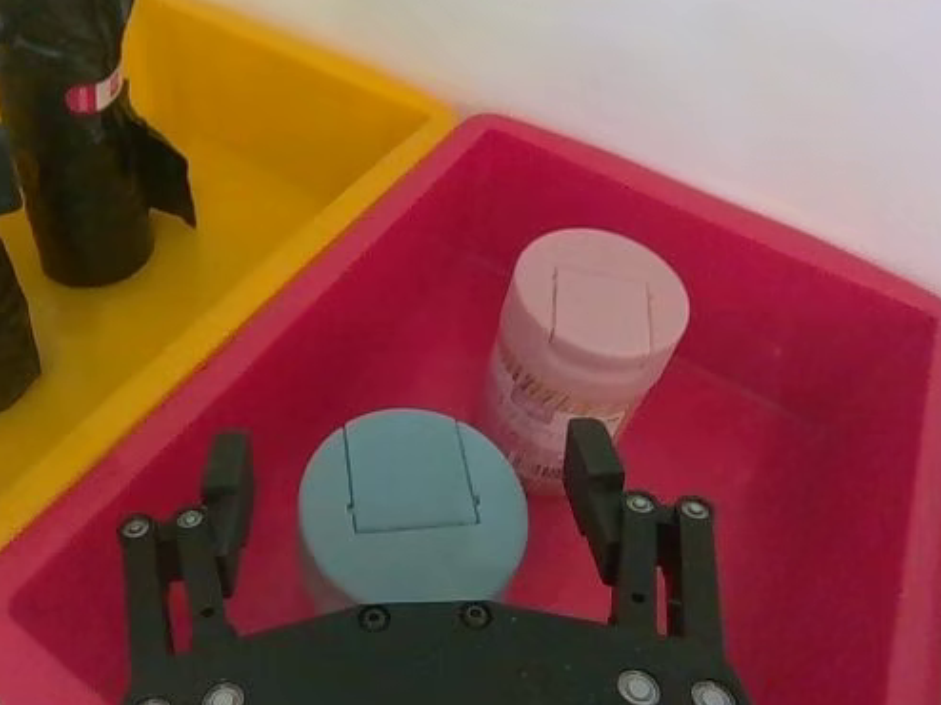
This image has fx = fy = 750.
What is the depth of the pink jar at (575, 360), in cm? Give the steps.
True size ≈ 4.6 cm
Opposite edges: (500, 322), (647, 396)
Size in the image = sqrt((647 - 500)^2 + (396 - 322)^2) = 165 px
Distance from the camera = focal length * true size / size in the image = 750 * 4.6 / 165 = 20.9 cm
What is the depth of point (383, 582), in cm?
14.7
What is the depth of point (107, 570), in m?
0.177
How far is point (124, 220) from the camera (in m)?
0.287
